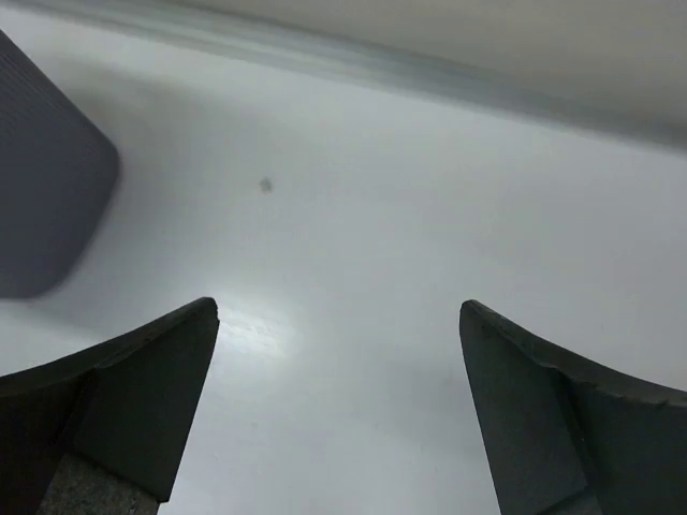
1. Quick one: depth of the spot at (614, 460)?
6.1 cm
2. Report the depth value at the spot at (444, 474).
38.4 cm
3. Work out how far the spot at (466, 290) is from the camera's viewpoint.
41.8 cm
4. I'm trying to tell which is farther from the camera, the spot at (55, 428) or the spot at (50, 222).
The spot at (50, 222)
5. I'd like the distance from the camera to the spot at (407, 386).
39.9 cm
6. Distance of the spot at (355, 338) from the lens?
40.9 cm
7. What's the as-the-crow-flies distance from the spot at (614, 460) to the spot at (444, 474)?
36.9 cm
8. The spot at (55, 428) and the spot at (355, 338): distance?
34.7 cm
